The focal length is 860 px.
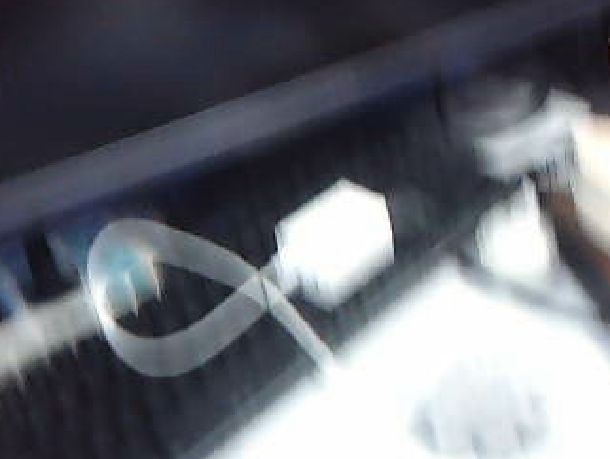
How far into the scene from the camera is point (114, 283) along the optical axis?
613 millimetres

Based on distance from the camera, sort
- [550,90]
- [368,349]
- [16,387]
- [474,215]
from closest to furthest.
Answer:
[16,387] → [368,349] → [474,215] → [550,90]

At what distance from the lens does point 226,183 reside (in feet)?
2.380

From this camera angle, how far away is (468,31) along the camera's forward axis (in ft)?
2.145

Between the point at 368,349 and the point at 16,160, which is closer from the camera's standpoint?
the point at 16,160

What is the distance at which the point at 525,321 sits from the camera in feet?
1.944

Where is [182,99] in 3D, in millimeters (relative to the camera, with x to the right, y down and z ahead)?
(-74, -79, 547)

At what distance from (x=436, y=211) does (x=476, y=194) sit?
0.037m

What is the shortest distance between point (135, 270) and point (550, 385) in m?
0.294

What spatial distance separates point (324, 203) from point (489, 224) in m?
0.123

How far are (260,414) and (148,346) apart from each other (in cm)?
8.2

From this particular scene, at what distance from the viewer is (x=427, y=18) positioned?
62.3cm

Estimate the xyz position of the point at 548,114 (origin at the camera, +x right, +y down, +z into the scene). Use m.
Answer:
(0.236, -0.112, 0.823)

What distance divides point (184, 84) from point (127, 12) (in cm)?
5.6

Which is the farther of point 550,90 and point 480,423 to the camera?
point 550,90

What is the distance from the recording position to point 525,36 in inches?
27.70

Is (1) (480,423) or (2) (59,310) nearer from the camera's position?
(1) (480,423)

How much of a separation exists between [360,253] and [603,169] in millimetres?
172

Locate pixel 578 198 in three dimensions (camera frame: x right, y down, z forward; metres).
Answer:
(0.193, -0.023, 0.593)

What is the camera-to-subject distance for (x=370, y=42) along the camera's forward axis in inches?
23.85

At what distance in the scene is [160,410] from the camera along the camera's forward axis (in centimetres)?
51.2

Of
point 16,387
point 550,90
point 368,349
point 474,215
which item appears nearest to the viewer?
point 16,387

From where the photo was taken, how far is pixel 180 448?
50.2 cm
